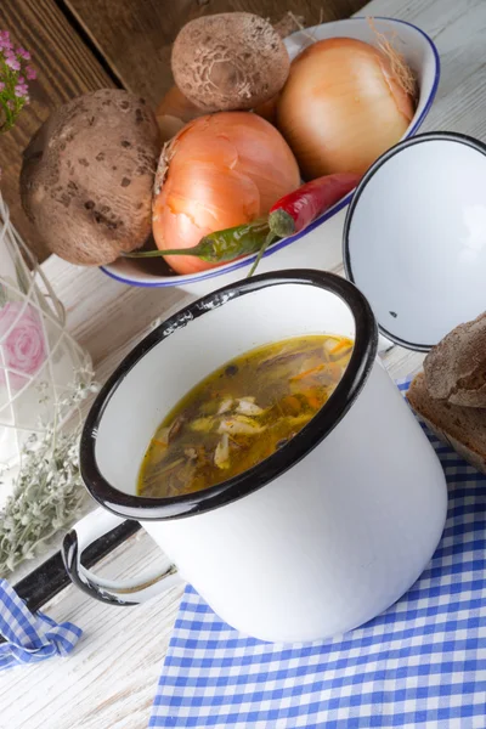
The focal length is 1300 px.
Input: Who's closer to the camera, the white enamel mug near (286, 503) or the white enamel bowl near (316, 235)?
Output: white enamel mug
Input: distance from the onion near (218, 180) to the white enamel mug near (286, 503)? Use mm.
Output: 212
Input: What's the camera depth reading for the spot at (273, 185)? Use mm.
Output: 568
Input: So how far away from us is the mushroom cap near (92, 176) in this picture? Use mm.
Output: 581
